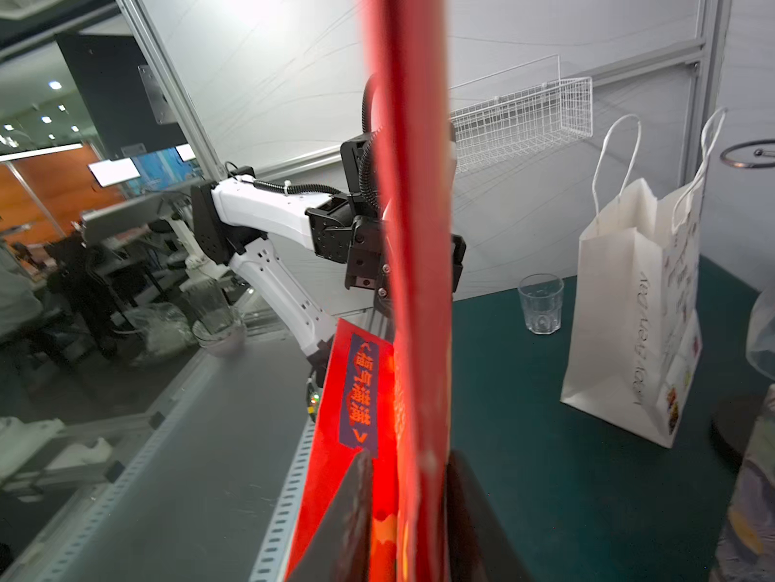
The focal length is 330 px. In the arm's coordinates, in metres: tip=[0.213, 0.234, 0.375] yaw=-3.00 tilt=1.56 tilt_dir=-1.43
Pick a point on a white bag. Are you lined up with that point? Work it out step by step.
White bag: pixel (633, 312)
Going straight down, the gripper lands: below the picture
Offset right in the picture ≈ 0.246 m
Offset up in the picture ≈ 0.279 m
Picture right, in the arm's axes = (cos(yaw), sin(yaw)) = (cos(-3.00), sin(-3.00)) = (-0.990, -0.141)
Picture up, in the arm's axes = (-sin(yaw), cos(yaw)) = (0.141, -0.990)
Move = offset right × picture right + offset up × picture up = 0.246 × (-0.990, -0.141) + 0.279 × (0.141, -0.990) = (-0.204, -0.311) m
Target = tip + move = (0.213, 0.234) + (-0.204, -0.311) = (0.009, -0.077) m
Distance to move = √((-0.204)² + (-0.311)²) = 0.372 m
Lined up (within 0.02 m)? 0.372 ≥ 0.02, so no
